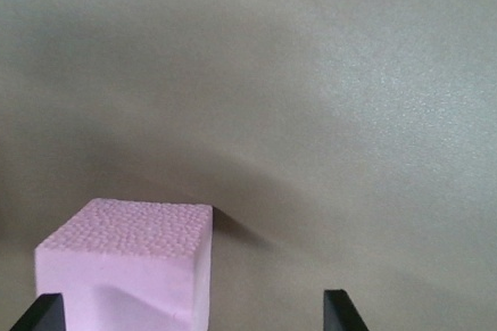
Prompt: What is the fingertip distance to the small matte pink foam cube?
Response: ~0.028 m

